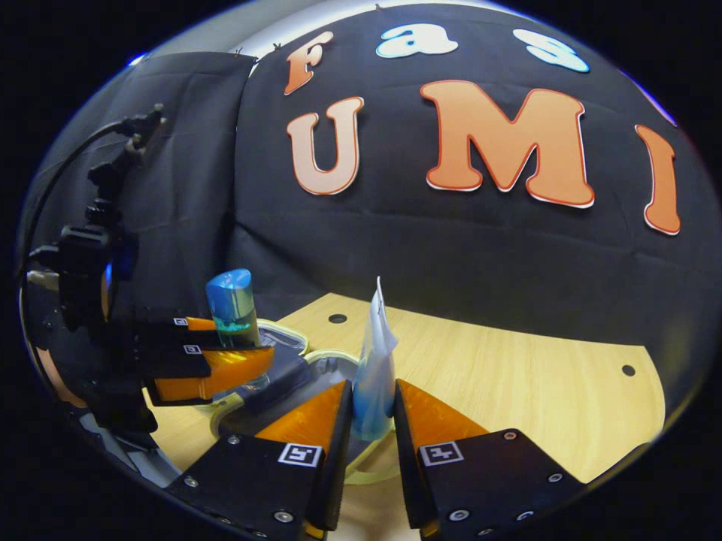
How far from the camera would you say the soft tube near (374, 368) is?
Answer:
about 11.2 cm
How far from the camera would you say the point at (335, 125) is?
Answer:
about 52.5 cm
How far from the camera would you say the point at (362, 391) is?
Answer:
about 11.5 cm
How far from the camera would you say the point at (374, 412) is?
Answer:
about 11.1 cm
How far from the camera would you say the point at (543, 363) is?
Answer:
about 39.5 cm
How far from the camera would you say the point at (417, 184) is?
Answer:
about 49.8 cm
